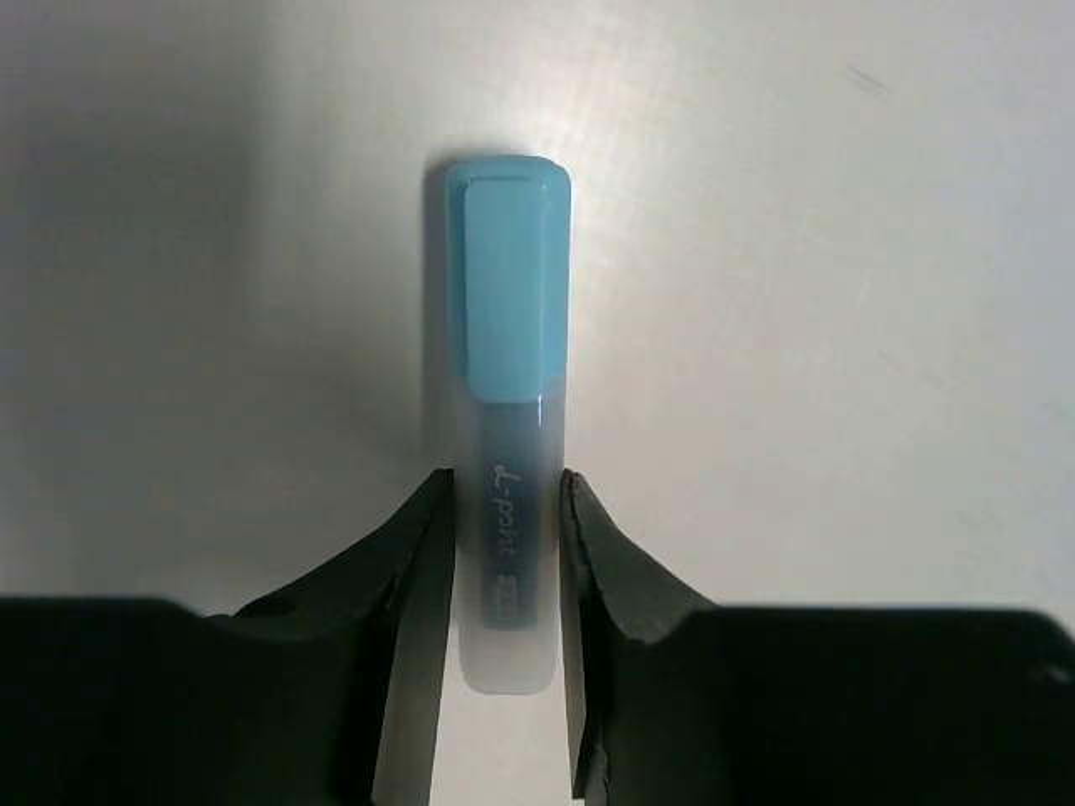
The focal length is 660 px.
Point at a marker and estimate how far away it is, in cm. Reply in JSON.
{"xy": [509, 202], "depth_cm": 12.1}
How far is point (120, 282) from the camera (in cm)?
12.4
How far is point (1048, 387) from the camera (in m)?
0.188
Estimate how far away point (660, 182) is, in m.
0.140
